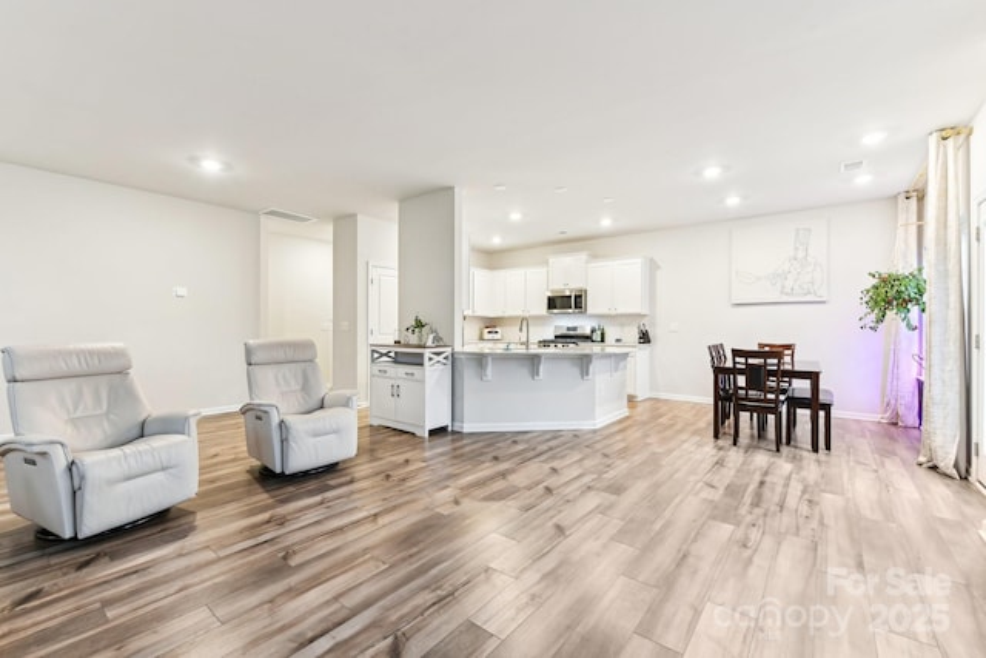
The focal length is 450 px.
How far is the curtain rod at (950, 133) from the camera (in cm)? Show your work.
Edges: (937, 135), (971, 128)
Physical span ≈ 26.8 cm
Span in pixels = sqrt((971 - 937)^2 + (135 - 128)^2) = 35 px
Depth = focal length * physical span / span in pixels = 450 * 26.8 / 35 = 344.6 cm
